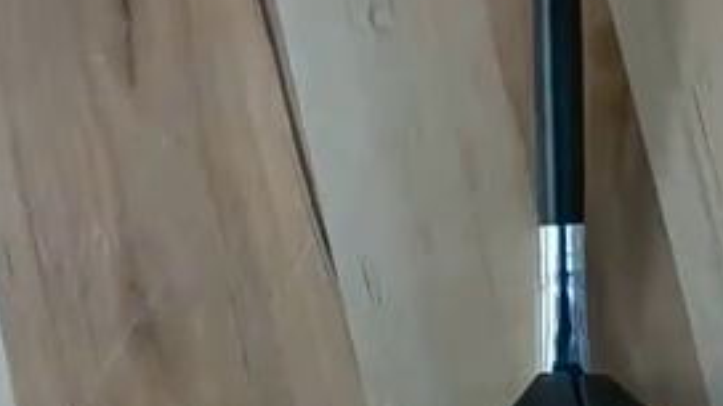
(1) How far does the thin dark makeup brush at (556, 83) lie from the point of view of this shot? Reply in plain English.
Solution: The thin dark makeup brush at (556, 83) appears at a camera distance of 100 millimeters.
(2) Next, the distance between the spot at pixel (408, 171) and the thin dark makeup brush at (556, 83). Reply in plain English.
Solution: As the crow flies, the spot at pixel (408, 171) to the thin dark makeup brush at (556, 83) is 20 millimeters.
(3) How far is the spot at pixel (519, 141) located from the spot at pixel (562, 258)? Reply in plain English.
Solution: A string stretched from the spot at pixel (519, 141) to the spot at pixel (562, 258) would measure 15 millimeters.
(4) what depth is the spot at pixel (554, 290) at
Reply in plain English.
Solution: The spot at pixel (554, 290) lies at roughly 99 millimeters from the camera.
